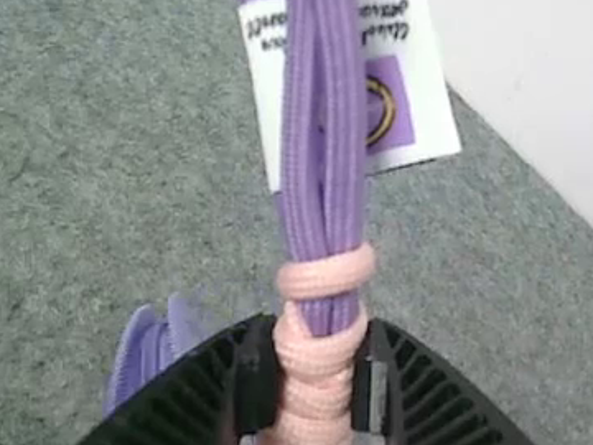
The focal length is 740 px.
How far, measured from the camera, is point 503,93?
0.50 meters

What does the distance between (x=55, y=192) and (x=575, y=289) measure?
1.063ft

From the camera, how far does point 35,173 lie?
0.41 m

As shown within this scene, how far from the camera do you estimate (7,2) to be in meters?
0.46

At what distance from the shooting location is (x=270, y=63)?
0.363 feet

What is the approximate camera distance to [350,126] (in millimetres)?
109

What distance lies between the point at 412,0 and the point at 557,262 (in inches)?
15.79

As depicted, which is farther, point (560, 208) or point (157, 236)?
point (560, 208)

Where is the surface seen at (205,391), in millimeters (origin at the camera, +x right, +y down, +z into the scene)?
(-13, 25, 111)

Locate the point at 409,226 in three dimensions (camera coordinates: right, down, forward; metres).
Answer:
(0.071, 0.003, 0.464)

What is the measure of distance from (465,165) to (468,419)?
41.4 centimetres

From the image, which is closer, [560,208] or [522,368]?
[522,368]

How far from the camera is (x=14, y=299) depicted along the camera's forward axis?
0.38 meters

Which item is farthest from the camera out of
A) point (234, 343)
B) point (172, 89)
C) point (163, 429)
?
point (172, 89)

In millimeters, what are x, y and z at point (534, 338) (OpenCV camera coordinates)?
(147, 72, 449)

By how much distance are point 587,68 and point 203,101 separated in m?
0.24

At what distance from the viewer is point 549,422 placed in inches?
16.73

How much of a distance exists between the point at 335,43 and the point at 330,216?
1.01 inches

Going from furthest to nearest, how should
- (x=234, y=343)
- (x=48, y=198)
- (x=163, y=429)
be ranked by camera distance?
(x=48, y=198), (x=234, y=343), (x=163, y=429)

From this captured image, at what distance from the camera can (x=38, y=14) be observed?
462 millimetres

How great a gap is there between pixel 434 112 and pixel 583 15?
363 millimetres

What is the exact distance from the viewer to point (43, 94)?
435 millimetres

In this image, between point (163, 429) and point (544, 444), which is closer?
point (163, 429)
